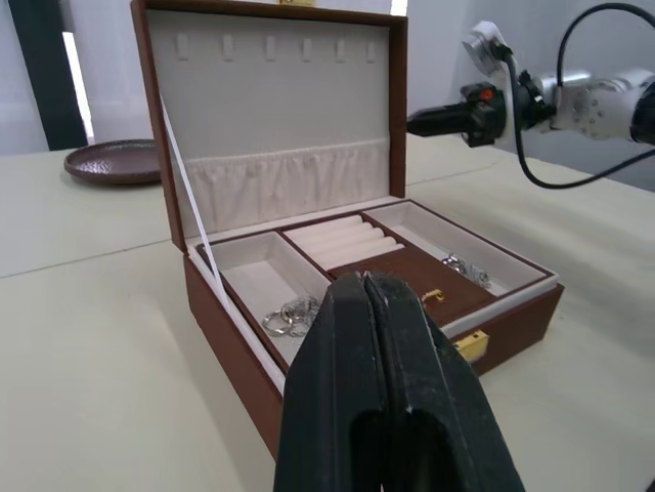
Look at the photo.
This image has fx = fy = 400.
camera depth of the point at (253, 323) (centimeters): 22.4
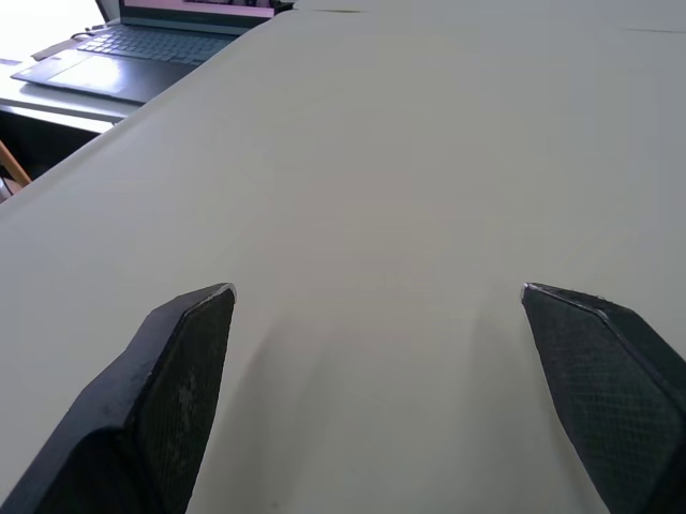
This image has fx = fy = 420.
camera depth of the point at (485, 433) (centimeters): 9.6
